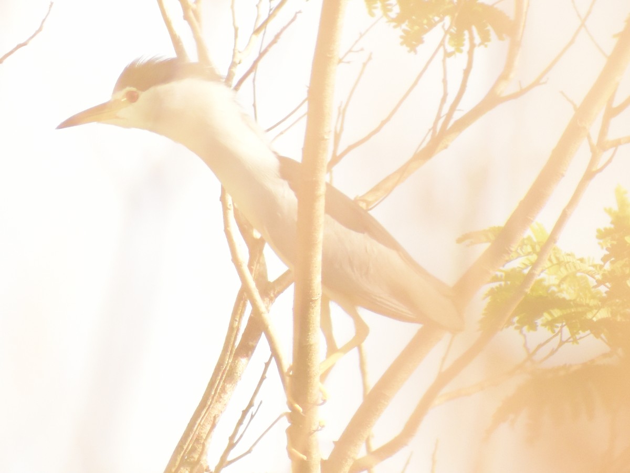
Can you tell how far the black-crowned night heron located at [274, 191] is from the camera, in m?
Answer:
Around 0.866 metres
